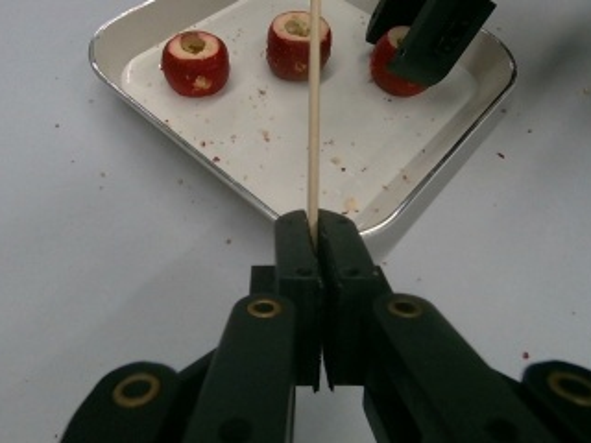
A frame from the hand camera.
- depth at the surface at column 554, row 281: 0.153 meters
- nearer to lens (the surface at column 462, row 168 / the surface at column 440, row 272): the surface at column 440, row 272
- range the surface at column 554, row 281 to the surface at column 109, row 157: 0.178 meters
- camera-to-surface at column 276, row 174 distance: 0.160 meters
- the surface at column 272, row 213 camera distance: 0.131 meters
